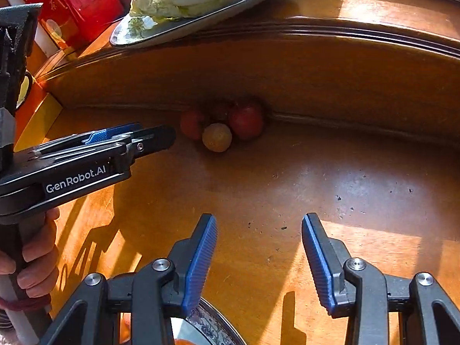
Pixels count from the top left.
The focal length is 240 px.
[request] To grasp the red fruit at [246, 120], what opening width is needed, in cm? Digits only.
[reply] 3
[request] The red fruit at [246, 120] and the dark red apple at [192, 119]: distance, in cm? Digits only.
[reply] 5
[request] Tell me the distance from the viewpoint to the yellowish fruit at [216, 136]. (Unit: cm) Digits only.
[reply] 20
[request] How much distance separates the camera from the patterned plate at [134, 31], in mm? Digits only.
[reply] 183
